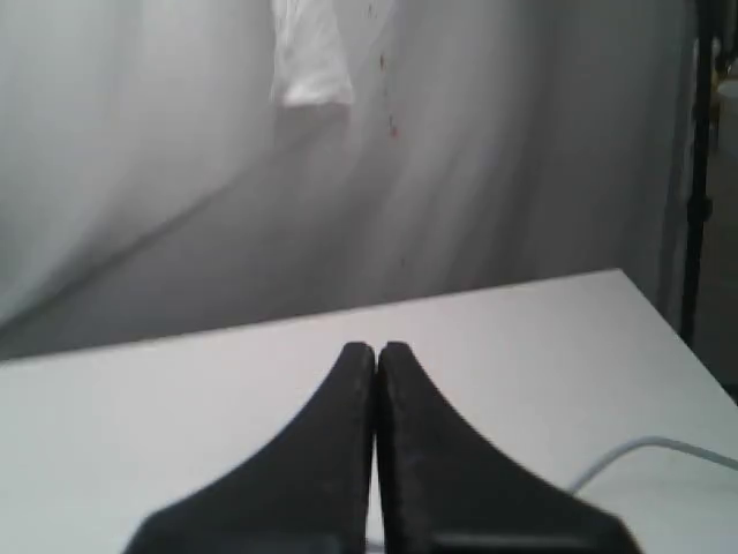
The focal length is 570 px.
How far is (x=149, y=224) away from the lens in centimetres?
93.2

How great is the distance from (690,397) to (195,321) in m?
0.790

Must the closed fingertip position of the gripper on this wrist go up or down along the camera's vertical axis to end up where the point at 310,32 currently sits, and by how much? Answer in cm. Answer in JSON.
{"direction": "up", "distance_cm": 34.0}

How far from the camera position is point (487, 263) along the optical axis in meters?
1.052

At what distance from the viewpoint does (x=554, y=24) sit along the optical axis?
2.839ft

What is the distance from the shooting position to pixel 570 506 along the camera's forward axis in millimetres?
60

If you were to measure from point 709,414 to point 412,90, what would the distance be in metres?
0.598

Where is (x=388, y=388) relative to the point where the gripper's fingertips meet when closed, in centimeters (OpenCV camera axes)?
(0.2, -1.1, -2.4)

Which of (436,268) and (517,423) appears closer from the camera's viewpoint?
(517,423)

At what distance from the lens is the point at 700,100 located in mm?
893

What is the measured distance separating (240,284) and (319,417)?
3.119 ft

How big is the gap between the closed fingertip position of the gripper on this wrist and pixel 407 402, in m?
0.032

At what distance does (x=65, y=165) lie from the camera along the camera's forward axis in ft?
2.823

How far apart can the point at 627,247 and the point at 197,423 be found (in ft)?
2.752

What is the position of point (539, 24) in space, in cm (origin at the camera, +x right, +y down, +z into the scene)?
(25.8, -34.7, 86.3)

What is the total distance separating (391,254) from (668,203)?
501mm

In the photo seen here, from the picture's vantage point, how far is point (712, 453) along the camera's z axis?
18.32 inches

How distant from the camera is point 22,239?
90.9 cm

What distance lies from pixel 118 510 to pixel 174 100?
0.566 metres

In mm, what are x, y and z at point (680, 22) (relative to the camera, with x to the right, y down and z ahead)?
(479, -356, 878)

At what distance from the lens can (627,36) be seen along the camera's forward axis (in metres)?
0.882

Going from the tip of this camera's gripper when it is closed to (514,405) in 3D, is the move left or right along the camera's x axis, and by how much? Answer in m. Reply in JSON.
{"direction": "right", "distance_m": 0.138}

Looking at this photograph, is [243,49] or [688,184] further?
[688,184]

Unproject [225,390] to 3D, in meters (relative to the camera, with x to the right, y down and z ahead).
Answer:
(-0.154, 0.147, 0.618)

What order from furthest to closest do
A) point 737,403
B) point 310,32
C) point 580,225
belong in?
point 580,225, point 310,32, point 737,403

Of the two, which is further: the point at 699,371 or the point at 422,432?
the point at 699,371

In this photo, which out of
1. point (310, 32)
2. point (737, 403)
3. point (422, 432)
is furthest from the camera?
point (310, 32)
